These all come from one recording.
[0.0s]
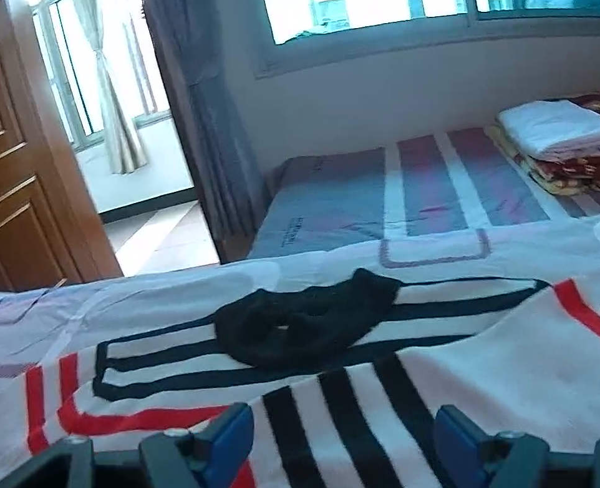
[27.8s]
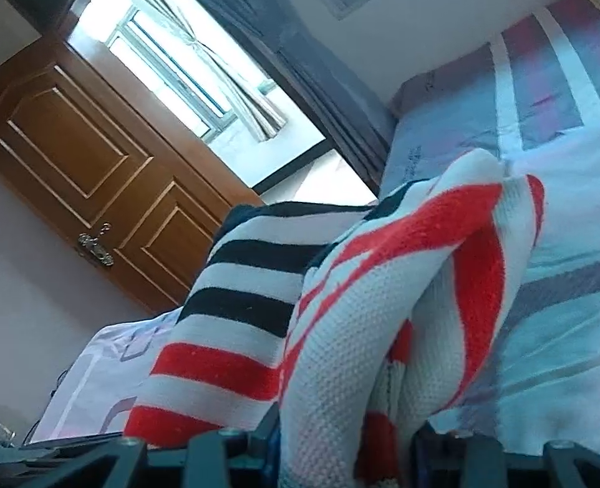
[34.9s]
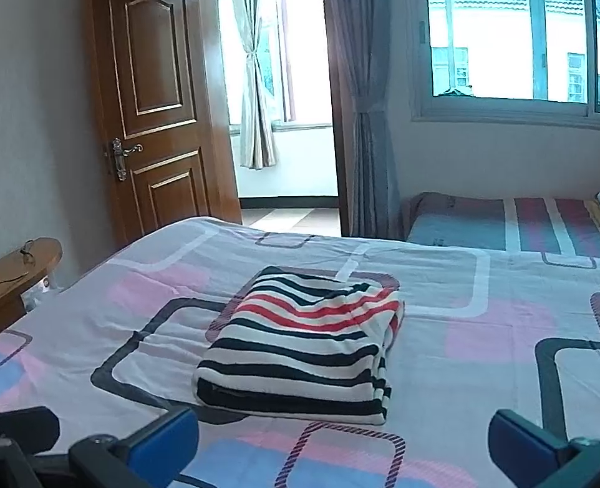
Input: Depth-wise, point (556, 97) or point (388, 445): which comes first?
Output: point (388, 445)
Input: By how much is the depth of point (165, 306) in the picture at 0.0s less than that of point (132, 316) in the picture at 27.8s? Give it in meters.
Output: 1.7 m
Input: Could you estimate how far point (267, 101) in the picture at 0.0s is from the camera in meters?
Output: about 1.8 m
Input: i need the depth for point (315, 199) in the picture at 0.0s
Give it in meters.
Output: about 1.4 m
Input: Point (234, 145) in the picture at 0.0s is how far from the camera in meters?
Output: about 1.8 m
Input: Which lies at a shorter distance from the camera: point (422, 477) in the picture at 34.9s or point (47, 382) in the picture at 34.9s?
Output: point (422, 477) in the picture at 34.9s
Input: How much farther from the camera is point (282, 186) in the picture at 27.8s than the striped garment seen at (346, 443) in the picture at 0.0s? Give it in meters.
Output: 3.5 m
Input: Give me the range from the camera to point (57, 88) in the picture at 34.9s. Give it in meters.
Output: about 1.8 m
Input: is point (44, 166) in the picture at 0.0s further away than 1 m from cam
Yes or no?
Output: yes
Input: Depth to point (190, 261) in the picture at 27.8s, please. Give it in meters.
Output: about 2.3 m
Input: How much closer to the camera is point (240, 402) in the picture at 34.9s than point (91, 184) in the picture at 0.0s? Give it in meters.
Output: 3.2 m
